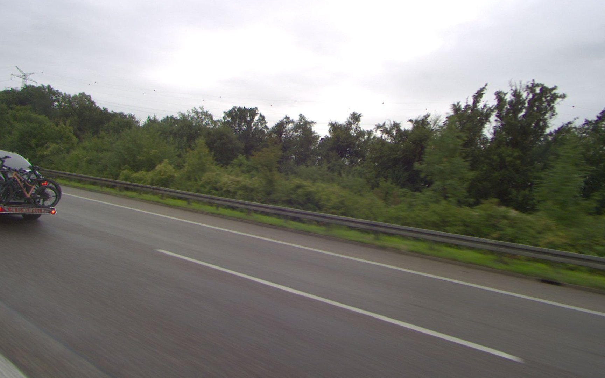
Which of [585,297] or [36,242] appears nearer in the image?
[36,242]

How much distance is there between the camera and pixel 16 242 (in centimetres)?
519

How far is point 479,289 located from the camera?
287 inches

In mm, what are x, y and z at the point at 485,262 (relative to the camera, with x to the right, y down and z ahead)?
(5441, 2109, 10402)

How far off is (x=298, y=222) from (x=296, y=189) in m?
3.71

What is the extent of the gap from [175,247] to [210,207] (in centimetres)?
1004

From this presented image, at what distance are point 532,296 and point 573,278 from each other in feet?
11.2

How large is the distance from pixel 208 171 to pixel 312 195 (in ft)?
28.4

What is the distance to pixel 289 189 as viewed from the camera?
1921 cm

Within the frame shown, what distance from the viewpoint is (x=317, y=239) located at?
38.5 feet

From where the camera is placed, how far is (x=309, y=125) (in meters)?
72.2

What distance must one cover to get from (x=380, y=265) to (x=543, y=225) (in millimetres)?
9600

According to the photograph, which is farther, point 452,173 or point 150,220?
point 452,173

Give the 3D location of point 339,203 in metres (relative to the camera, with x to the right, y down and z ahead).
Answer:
(1.99, 0.76, 18.46)

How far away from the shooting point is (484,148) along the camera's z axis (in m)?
45.9

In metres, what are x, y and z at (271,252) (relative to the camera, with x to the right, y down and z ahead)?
(-0.76, 1.48, 8.26)

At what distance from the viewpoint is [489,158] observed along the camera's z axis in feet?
150

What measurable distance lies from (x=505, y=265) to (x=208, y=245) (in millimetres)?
8516

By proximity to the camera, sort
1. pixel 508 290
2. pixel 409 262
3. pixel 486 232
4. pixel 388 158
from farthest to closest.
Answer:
pixel 388 158
pixel 486 232
pixel 409 262
pixel 508 290

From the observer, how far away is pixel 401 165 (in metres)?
54.6

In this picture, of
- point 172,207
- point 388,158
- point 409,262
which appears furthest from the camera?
point 388,158

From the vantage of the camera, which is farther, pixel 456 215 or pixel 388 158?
pixel 388 158

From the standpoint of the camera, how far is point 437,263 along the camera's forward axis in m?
10.0
